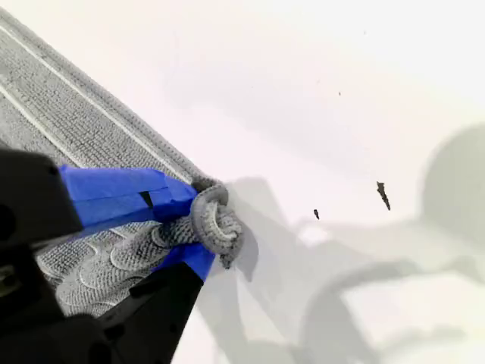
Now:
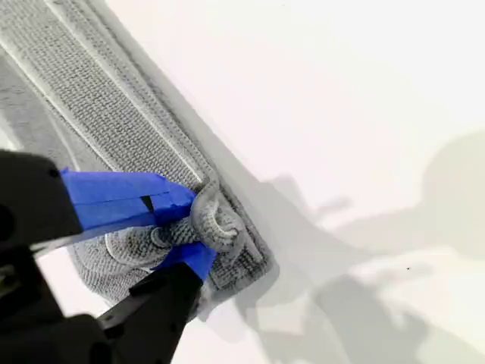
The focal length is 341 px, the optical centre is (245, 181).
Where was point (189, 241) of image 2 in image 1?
moved
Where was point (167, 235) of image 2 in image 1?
moved
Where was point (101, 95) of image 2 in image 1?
out of view
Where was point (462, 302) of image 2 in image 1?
out of view
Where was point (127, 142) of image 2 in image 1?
out of view
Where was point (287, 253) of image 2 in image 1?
out of view
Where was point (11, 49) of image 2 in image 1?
out of view
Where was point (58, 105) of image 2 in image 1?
out of view
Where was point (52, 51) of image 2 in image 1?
out of view
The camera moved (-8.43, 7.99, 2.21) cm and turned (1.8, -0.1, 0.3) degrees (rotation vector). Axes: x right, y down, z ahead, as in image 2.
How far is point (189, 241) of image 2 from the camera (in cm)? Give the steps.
Match in image 1: it moved, so can't triangulate
Depth: about 13.1 cm
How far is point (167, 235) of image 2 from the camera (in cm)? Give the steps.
Match in image 1: it moved, so can't triangulate
Depth: about 13.2 cm
